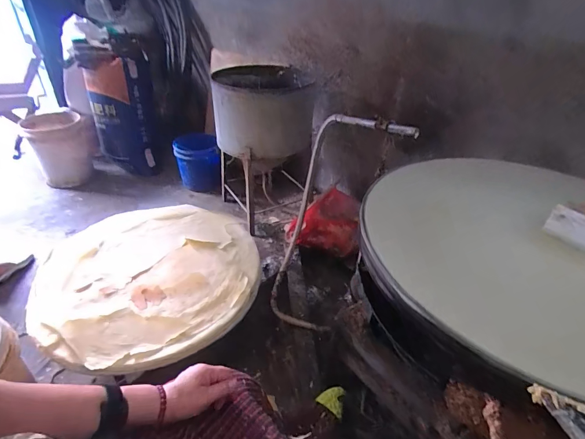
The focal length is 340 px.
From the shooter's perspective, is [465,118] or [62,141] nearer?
[465,118]

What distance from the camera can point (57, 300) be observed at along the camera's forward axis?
1081 millimetres

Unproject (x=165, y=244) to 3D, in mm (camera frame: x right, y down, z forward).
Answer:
(-476, 92, 1291)

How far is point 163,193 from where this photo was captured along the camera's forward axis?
216.7cm

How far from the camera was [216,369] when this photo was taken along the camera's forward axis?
595 millimetres

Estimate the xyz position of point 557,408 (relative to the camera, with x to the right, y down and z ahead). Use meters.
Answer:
(0.322, 0.230, 0.419)

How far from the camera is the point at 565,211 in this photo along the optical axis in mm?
649

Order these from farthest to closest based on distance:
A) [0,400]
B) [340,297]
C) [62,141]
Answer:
[62,141]
[340,297]
[0,400]

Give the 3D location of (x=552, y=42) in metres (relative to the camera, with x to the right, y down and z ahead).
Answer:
(0.845, -0.576, 1.122)

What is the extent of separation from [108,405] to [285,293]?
1.004m

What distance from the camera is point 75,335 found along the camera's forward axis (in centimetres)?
97.5

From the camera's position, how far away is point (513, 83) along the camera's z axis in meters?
1.233

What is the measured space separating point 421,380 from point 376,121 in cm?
65.8

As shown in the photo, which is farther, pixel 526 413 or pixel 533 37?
pixel 533 37

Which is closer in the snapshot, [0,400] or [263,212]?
[0,400]

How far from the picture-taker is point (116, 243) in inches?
51.78

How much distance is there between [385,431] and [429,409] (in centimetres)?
25.6

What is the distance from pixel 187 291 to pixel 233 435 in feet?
1.956

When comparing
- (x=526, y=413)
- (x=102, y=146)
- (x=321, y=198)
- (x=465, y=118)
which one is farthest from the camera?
(x=102, y=146)

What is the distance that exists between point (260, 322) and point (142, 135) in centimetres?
147.8

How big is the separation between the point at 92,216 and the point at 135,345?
1.322m

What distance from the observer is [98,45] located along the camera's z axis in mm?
2193

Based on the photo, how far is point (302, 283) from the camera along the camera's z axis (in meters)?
1.480
